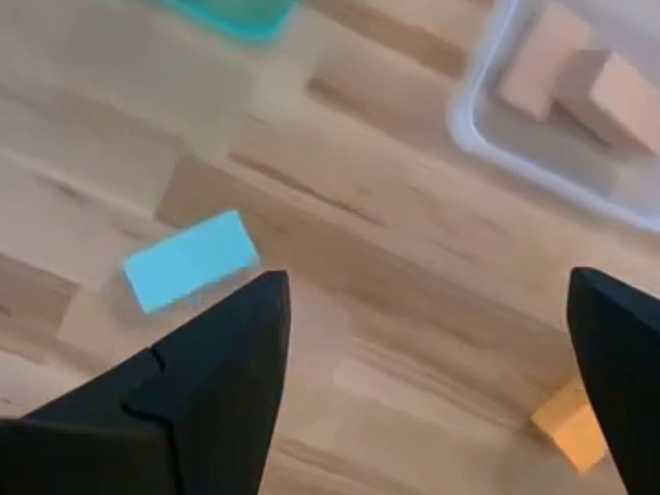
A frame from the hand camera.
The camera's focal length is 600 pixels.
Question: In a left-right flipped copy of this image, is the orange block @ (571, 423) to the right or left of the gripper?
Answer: left

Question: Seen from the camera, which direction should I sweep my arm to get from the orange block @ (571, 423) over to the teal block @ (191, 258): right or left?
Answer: left

